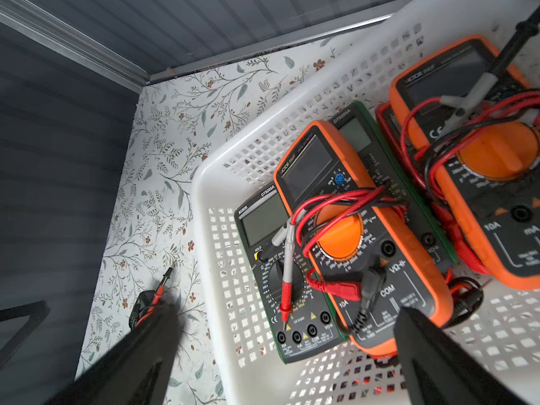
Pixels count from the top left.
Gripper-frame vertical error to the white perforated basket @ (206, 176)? down 1.9 inches
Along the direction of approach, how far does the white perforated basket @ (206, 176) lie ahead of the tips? 8.8 inches
